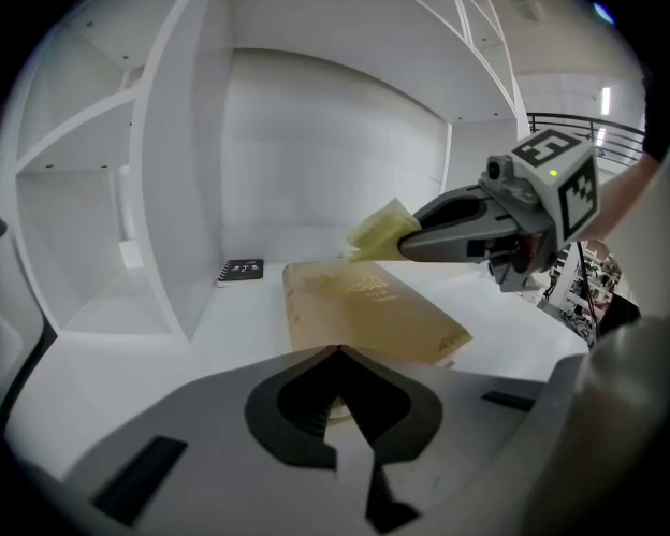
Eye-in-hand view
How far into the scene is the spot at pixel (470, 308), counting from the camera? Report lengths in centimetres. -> 25.2
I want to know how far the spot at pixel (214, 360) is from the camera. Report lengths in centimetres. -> 13.1
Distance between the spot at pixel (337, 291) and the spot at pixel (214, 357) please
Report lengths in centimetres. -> 15.8
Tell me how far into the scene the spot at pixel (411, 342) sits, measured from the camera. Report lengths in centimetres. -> 13.4
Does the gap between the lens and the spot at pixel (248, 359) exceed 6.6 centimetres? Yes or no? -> Yes
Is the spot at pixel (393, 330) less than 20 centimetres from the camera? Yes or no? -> Yes
